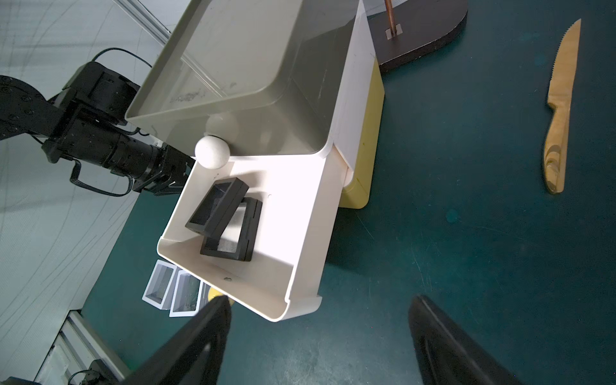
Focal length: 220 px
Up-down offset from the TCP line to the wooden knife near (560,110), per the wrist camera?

Up 53 mm.

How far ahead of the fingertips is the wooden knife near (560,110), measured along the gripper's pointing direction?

196 mm.

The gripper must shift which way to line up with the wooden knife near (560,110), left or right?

Right.

